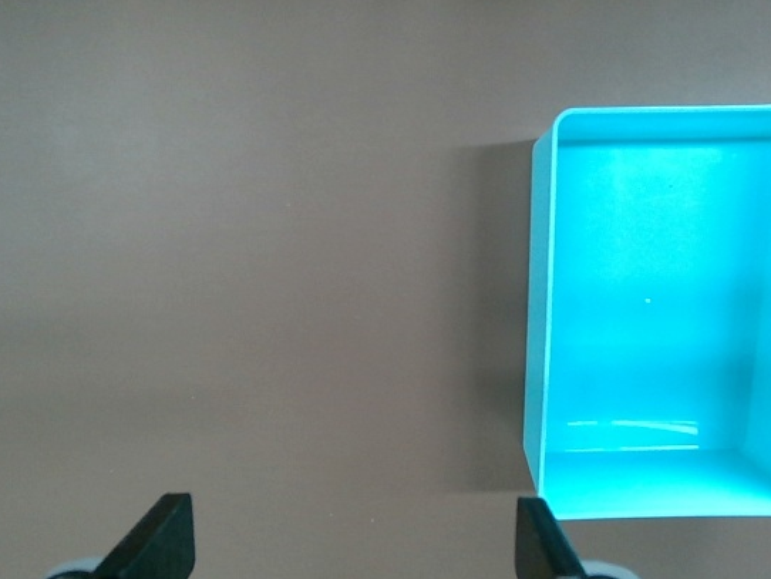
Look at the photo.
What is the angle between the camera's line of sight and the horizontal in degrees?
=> Approx. 81°
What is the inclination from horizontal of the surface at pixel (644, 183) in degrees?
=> Approx. 1°
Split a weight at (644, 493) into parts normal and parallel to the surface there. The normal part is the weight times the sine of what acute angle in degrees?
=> Approx. 2°
